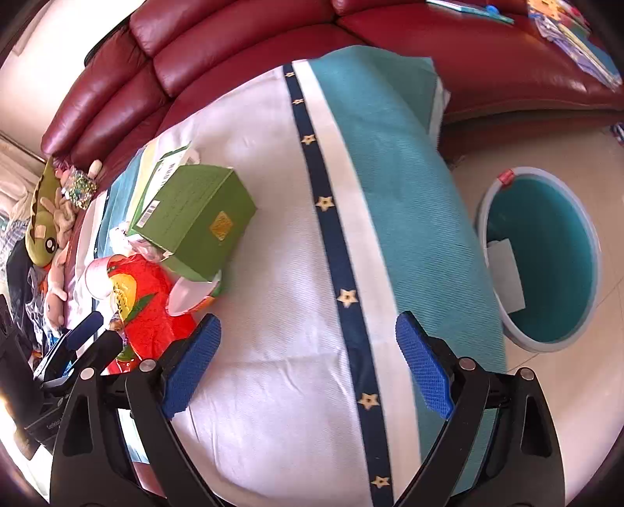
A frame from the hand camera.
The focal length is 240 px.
### What depth does the camera see the teal-and-white star-trimmed blanket at (390, 164) at? Reply in plain English.
In camera coordinates, the teal-and-white star-trimmed blanket at (390, 164) has a depth of 21.2 centimeters.

### Estimate the camera's range to point (299, 358). Reply in plain English.
From the lens, point (299, 358) is about 19.0 centimeters away.

### Hey, which is nearer the camera, point (282, 199) or point (485, 100)? Reply in plain English.
Between point (282, 199) and point (485, 100), the lens is nearest to point (282, 199).

### What's the z-distance of point (280, 294) from the camera? Reply in plain English.
The distance between the camera and point (280, 294) comes out to 21.3 centimeters.

### Depth estimate for point (408, 97), please. Reply in plain English.
In camera coordinates, point (408, 97) has a depth of 33.5 centimeters.

